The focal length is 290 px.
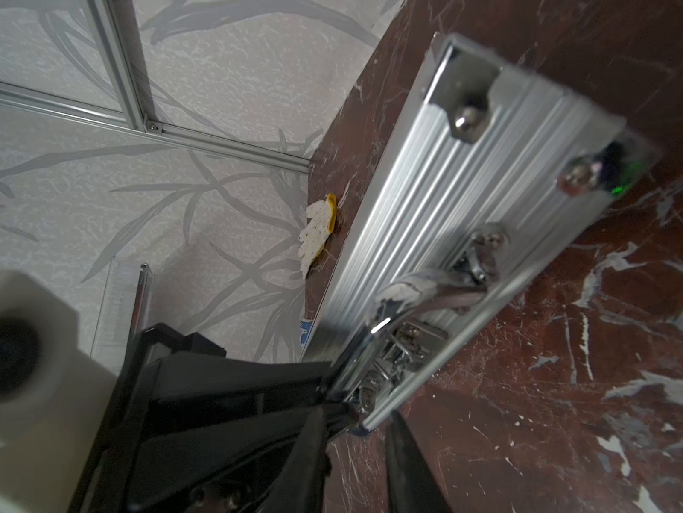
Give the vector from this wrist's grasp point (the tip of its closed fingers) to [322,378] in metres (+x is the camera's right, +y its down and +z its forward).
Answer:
(-0.012, -0.006, 0.021)

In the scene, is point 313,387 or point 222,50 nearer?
point 313,387

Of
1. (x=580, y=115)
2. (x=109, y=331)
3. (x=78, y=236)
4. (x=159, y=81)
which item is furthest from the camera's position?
(x=78, y=236)

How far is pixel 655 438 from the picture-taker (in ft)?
0.439

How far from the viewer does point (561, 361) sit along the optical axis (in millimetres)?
174

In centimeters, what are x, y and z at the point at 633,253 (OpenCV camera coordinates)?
(15.6, -0.2, 14.7)

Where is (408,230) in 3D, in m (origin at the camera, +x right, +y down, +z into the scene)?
(0.023, -0.008, 0.098)

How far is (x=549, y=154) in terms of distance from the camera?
0.076 m

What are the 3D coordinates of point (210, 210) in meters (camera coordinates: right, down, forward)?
(-0.322, -0.106, 0.723)

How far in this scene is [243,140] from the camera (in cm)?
74.2

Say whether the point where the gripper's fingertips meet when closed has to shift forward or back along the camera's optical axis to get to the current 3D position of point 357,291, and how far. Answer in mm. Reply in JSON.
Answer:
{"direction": "forward", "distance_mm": 25}

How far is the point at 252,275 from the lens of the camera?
735 mm

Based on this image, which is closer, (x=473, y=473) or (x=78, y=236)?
(x=473, y=473)

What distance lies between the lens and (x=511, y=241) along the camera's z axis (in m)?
0.090

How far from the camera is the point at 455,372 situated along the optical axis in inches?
9.88

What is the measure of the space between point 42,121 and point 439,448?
0.902 metres

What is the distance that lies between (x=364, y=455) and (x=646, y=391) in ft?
1.071

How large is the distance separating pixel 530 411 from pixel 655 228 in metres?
0.125

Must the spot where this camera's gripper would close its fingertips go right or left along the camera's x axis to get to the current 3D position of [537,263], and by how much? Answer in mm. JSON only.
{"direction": "right", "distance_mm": 61}

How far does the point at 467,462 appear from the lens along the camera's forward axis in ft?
0.759

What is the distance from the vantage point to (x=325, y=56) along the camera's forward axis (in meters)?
0.517

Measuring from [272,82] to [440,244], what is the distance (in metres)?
0.594

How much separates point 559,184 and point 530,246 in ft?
0.064

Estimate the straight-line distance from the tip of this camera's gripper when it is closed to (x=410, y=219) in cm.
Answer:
6.6

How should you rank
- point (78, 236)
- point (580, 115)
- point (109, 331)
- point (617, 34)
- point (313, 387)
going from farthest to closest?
1. point (78, 236)
2. point (109, 331)
3. point (617, 34)
4. point (313, 387)
5. point (580, 115)

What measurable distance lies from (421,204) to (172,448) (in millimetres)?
121

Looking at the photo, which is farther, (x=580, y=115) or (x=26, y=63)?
(x=26, y=63)
